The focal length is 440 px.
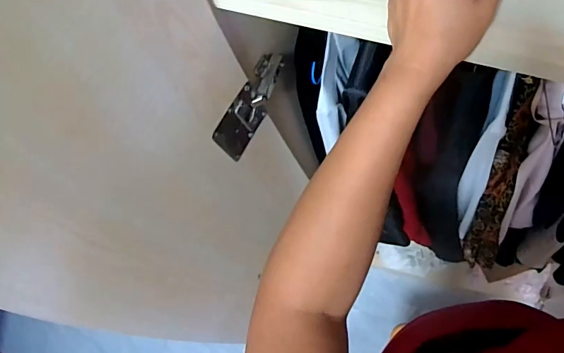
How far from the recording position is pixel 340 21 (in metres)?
0.40

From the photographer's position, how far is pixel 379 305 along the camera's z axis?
1.79m

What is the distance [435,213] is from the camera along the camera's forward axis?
3.062ft

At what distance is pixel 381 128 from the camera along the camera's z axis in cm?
32.7

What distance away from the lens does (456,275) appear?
1641 millimetres

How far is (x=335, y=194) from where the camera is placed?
33.3cm

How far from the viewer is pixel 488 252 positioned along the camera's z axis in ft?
3.14
